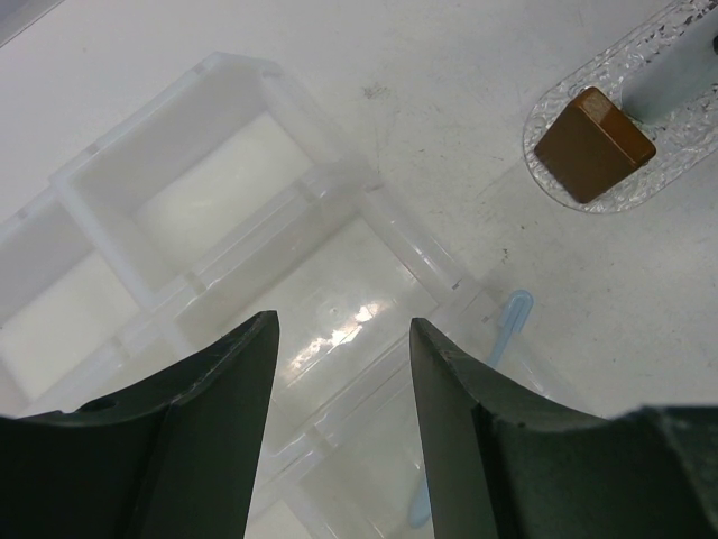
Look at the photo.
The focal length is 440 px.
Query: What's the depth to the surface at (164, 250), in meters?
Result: 0.358 meters.
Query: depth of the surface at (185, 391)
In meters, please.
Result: 0.083 meters.
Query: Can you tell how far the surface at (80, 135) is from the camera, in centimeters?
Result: 38.2 centimeters.
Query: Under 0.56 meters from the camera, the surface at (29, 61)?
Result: Yes.
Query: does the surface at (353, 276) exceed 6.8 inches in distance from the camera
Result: Yes.
